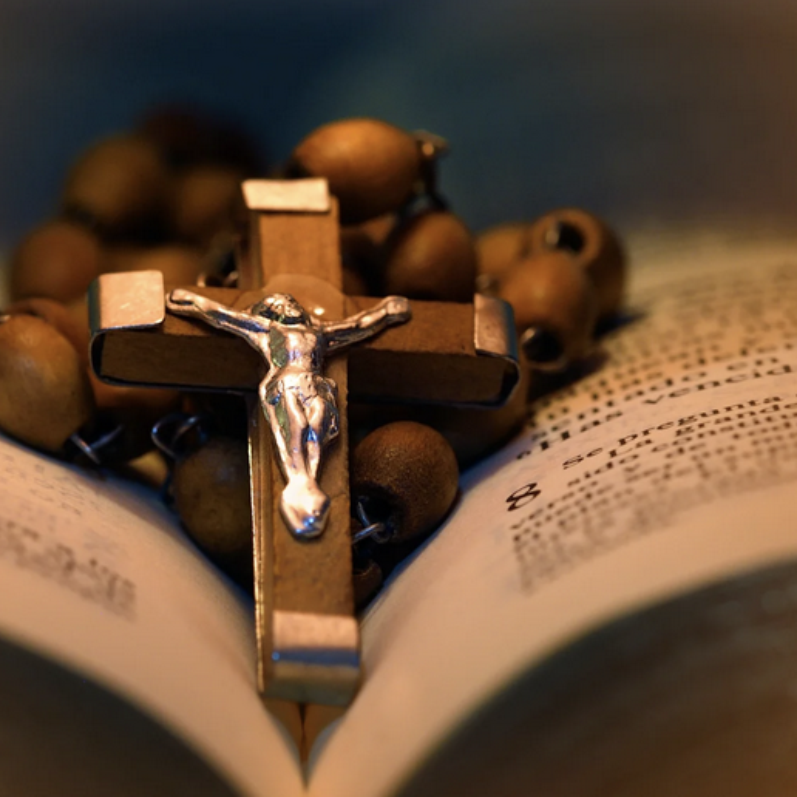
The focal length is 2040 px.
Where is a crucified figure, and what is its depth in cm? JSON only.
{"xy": [294, 382], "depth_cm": 16.9}
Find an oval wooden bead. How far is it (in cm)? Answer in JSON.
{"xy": [217, 501], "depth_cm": 17.3}
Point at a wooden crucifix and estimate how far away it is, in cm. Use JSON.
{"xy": [257, 373], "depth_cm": 17.4}
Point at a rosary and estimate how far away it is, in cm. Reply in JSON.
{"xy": [288, 356], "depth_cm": 17.1}
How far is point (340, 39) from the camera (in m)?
0.232
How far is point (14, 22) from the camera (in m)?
0.222
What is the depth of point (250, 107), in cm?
23.6
